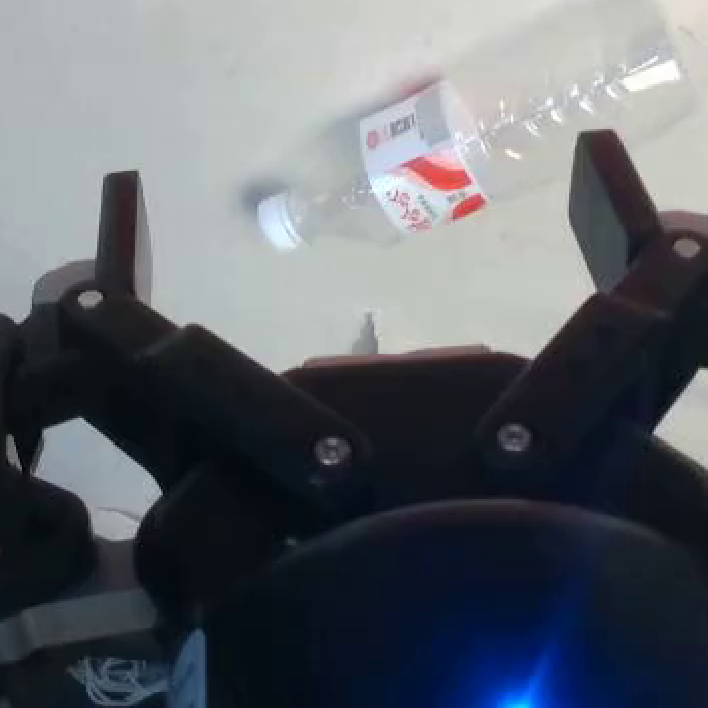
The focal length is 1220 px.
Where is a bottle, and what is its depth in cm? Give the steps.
Position in the image: (479, 139)
Endpoints: (258, 224), (678, 39)
Span in pixels = √((678 - 258)² + (224 - 39)²) = 459 px
Physical span ≈ 22.7 cm
Distance = focal length × physical span / span in pixels = 1220 × 22.7 / 459 = 60.3 cm
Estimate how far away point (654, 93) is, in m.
0.579
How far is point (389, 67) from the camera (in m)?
0.634
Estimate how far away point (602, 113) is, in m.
0.585
